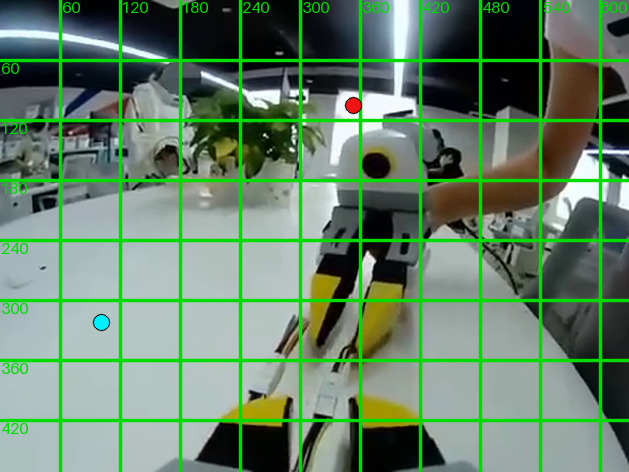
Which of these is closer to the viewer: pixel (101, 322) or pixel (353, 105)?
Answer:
pixel (101, 322)
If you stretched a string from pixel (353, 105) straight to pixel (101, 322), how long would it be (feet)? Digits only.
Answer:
18.8
